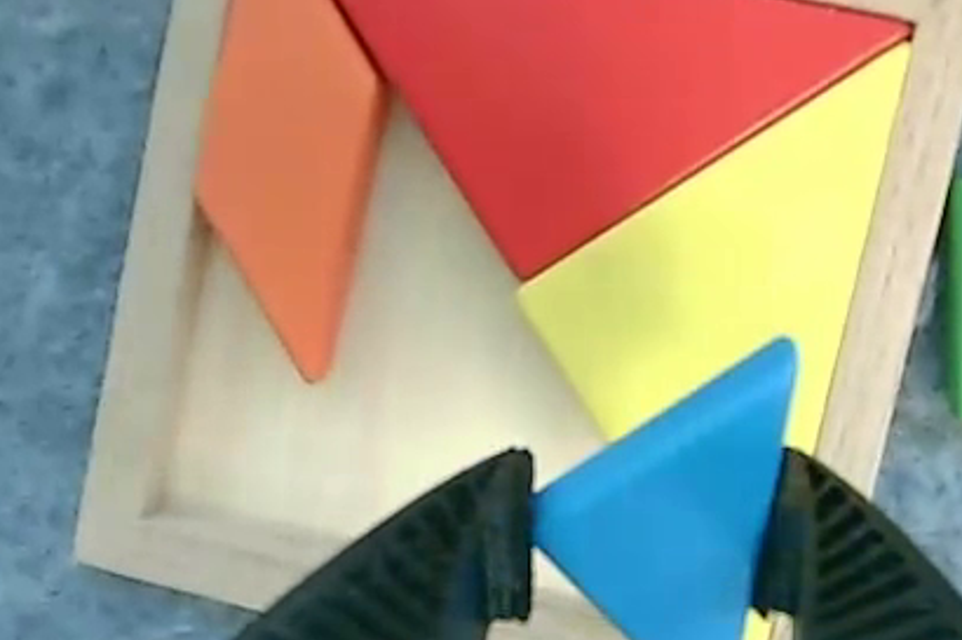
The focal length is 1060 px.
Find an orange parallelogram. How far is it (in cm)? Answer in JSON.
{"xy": [292, 155], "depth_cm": 16.3}
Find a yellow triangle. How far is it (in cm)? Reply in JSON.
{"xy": [737, 275], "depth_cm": 15.8}
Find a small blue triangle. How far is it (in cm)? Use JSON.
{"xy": [679, 484], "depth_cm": 11.2}
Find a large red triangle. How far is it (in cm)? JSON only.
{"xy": [585, 76], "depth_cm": 15.8}
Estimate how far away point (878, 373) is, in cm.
15.7
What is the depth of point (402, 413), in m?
0.172
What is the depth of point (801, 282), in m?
0.157
